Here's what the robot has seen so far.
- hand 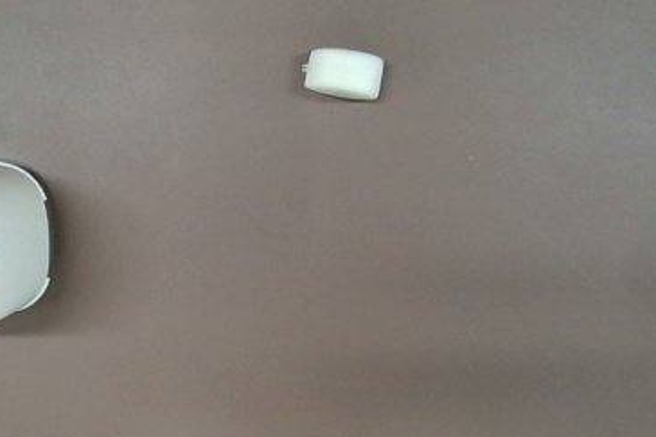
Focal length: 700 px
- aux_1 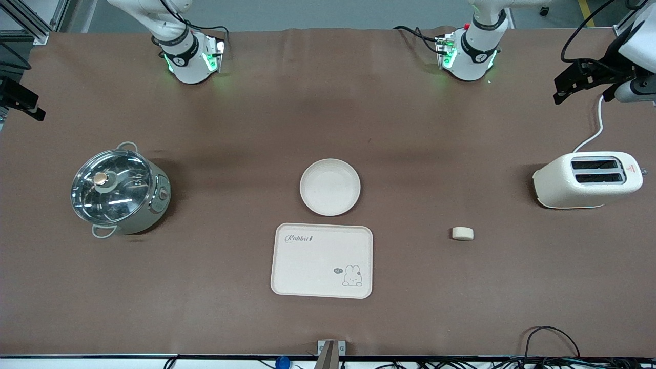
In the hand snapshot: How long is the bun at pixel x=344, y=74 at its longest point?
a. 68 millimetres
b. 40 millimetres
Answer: a. 68 millimetres
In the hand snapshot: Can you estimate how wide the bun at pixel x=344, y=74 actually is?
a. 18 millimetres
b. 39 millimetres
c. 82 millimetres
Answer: b. 39 millimetres
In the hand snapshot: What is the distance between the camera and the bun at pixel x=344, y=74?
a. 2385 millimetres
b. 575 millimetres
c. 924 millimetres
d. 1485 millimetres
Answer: b. 575 millimetres
